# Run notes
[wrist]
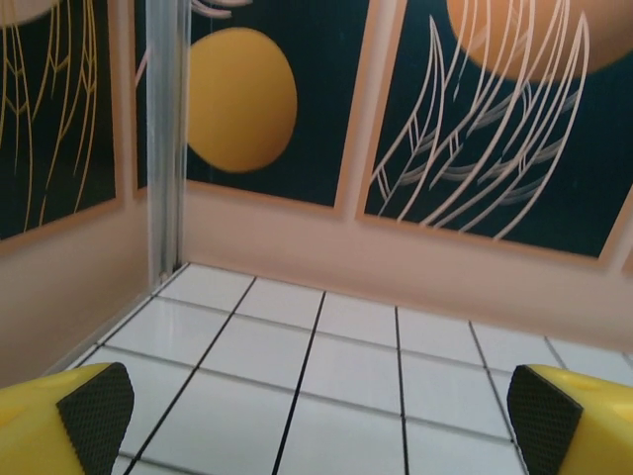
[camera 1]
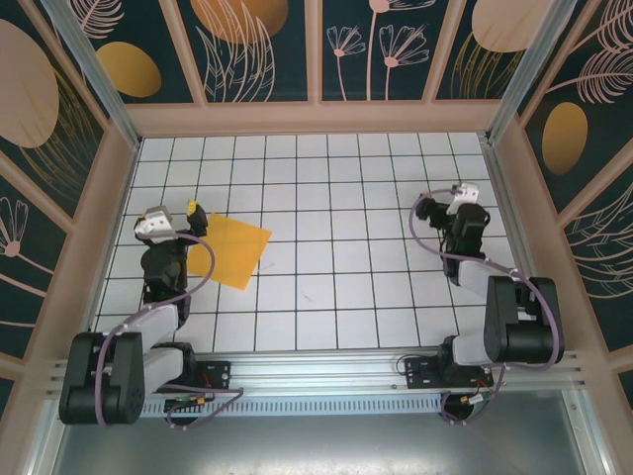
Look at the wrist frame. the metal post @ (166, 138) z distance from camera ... 509 mm
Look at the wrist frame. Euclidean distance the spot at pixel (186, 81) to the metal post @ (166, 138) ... 79 mm
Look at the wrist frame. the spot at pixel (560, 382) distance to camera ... 78 mm
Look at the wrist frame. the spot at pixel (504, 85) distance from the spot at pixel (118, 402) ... 498 mm
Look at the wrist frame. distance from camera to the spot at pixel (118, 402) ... 90 mm
